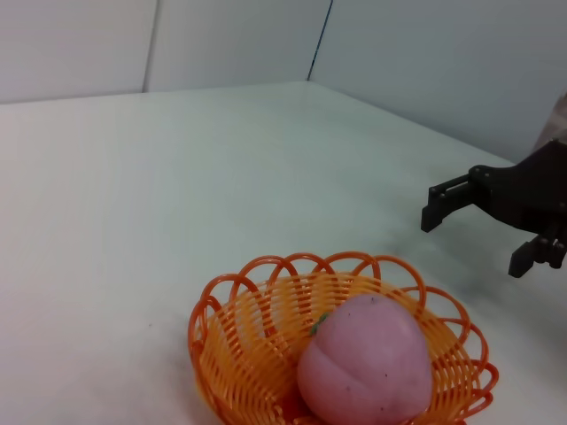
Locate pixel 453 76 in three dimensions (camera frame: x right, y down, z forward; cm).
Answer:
(25.3, -20.0, 78.3)

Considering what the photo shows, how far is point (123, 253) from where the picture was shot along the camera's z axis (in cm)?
32.6

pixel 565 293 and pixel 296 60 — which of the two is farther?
pixel 296 60

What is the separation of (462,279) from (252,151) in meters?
0.23

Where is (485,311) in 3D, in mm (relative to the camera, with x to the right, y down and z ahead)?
(147, 68, 384)

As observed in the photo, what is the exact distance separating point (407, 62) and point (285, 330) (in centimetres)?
63.6

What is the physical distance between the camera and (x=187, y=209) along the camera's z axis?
1.296 feet

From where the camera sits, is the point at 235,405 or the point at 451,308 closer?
the point at 235,405

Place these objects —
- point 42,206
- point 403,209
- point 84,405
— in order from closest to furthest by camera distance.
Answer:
point 84,405, point 42,206, point 403,209

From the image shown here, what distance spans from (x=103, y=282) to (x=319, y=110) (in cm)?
50.4

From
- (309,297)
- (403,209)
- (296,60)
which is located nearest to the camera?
(309,297)

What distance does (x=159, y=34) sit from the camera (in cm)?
56.7

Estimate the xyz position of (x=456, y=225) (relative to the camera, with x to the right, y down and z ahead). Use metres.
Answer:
(0.168, 0.010, 0.509)

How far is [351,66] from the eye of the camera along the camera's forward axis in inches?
33.66

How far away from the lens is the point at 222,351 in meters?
0.24

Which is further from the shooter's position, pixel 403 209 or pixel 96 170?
pixel 403 209

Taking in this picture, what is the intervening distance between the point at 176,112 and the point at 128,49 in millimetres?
77

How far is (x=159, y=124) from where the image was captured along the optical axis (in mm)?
529

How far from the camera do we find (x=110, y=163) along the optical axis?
0.43 meters

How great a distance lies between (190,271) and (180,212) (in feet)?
0.23

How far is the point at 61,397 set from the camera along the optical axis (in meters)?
0.23

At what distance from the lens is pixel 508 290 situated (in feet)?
1.38
